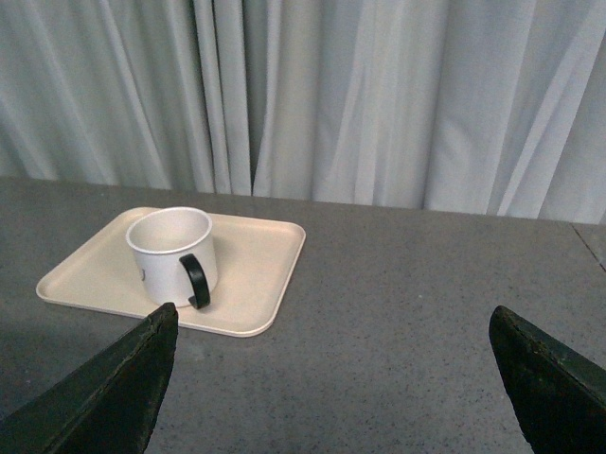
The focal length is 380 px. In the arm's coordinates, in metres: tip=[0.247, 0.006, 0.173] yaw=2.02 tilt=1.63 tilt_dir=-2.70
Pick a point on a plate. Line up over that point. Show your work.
Plate: at (257, 274)
Where the gripper would land: below the image
Error right in the image ~ -0.073 m
Error up in the image ~ 0.332 m
Image right, in the arm's axes = (cos(yaw), sin(yaw)) = (cos(2.02), sin(2.02)) = (-0.434, 0.901)
Image up, in the arm's axes = (-sin(yaw), cos(yaw)) = (-0.901, -0.434)
Move = error right * image right + error up * image up = -0.073 * (-0.434, 0.901) + 0.332 * (-0.901, -0.434) = (-0.267, -0.210) m
New position = tip + move = (0.247, 0.006) + (-0.267, -0.210) = (-0.020, -0.204) m
Distance to move = sqrt((-0.267)**2 + (-0.210)**2) = 0.340 m
Already lined up (within 0.02 m)? 0.340 >= 0.02, so no
